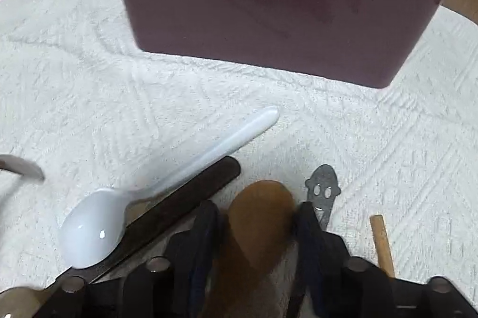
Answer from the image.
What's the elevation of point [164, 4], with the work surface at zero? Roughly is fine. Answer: 4 centimeters.
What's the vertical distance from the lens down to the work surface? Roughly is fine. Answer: 13 centimeters.
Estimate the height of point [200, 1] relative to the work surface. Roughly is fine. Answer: 4 centimeters.
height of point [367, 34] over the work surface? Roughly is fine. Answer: 4 centimeters.
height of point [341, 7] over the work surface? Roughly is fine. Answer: 5 centimeters.
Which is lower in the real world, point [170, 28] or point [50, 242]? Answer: Point [50, 242].
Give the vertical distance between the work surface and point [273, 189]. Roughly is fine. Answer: 0 centimeters.
